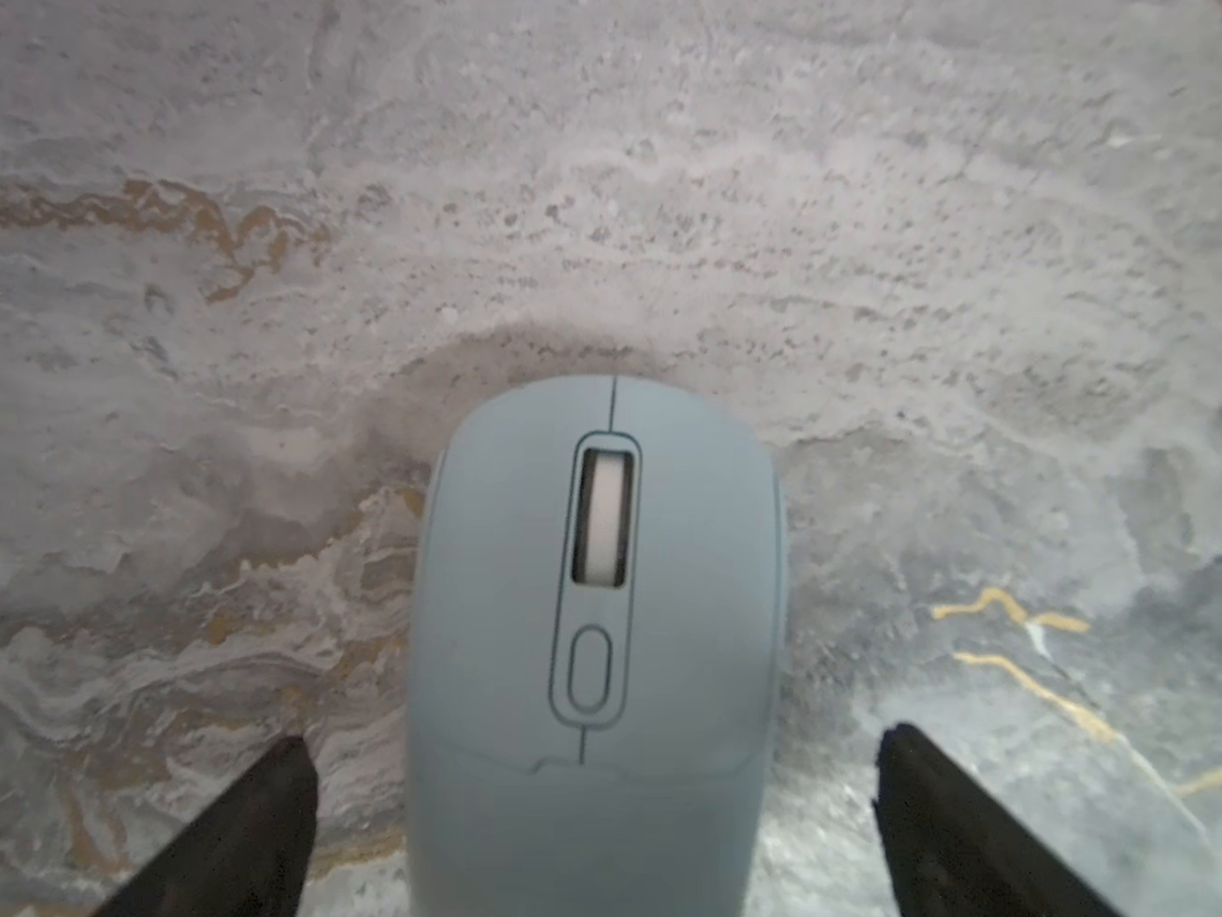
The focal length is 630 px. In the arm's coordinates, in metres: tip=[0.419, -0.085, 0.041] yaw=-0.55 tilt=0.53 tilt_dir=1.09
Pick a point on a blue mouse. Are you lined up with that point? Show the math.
Blue mouse: pixel (596, 651)
Where the gripper would land: (603, 697)
Offset right in the picture ≈ 0.000 m
Offset up in the picture ≈ 0.019 m
Picture right, in the arm's axes = (cos(yaw), sin(yaw)) = (cos(-0.55), sin(-0.55)) = (0.853, -0.523)
Picture up, in the arm's axes = (-sin(yaw), cos(yaw)) = (0.523, 0.853)
Move = offset right × picture right + offset up × picture up = 0.000 × (0.853, -0.523) + 0.019 × (0.523, 0.853) = (0.010, 0.016) m
Target = tip + move = (0.419, -0.085) + (0.010, 0.016) = (0.429, -0.069) m
Length of the move = √(0.010² + 0.016²) = 0.019 m
Lined up (within 0.02 m)? 0.019 < 0.02, so yes
